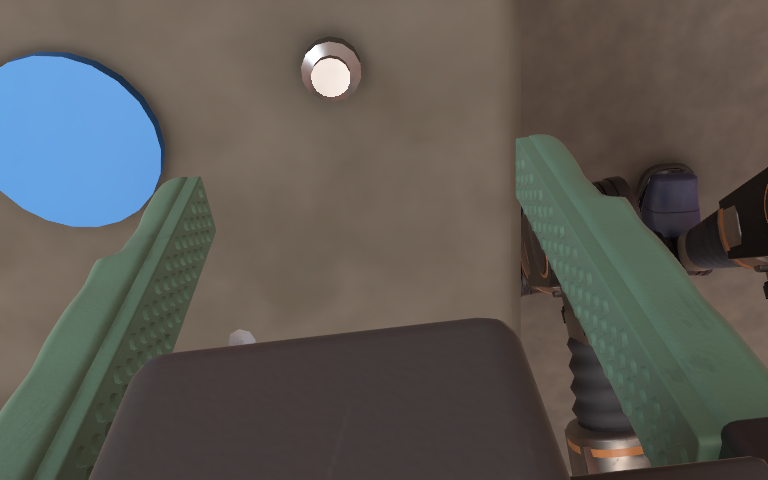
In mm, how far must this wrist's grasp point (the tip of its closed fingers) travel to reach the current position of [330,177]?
95

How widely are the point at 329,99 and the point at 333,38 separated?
22 mm

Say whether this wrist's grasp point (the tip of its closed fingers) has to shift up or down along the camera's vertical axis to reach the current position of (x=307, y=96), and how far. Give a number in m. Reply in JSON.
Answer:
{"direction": "up", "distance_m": 0.041}

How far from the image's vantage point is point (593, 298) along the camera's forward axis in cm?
11.1

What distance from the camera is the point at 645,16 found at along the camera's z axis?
0.980 m

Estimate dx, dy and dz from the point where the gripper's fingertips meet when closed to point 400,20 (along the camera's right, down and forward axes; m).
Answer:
(0.012, -0.065, 0.063)

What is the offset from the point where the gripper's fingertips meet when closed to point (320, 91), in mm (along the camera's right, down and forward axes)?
(-17, -39, 60)

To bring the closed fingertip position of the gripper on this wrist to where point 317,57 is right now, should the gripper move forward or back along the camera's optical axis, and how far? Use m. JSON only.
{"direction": "forward", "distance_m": 0.058}

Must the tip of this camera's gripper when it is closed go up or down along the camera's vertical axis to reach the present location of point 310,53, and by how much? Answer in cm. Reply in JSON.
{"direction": "up", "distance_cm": 5.2}

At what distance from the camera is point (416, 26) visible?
232mm

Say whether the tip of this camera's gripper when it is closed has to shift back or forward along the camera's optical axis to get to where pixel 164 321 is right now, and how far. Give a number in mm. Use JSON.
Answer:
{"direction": "back", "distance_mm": 43}

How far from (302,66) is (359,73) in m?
0.021

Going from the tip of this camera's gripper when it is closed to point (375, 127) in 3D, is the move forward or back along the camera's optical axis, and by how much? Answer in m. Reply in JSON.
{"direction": "forward", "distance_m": 0.083}

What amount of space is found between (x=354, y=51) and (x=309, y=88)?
0.021 m

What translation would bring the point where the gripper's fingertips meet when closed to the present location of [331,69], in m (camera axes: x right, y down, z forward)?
(-0.013, -0.046, 0.056)

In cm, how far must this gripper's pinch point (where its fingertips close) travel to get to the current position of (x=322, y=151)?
9.2

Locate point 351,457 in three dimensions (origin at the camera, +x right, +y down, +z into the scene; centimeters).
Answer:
(-0.2, 1.4, 4.0)

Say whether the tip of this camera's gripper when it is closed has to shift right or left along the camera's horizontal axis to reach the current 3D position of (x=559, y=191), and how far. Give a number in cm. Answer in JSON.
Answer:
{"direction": "right", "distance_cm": 4.3}

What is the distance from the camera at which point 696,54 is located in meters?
1.014

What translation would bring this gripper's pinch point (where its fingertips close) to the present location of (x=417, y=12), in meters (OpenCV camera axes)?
(0.018, -0.068, 0.062)
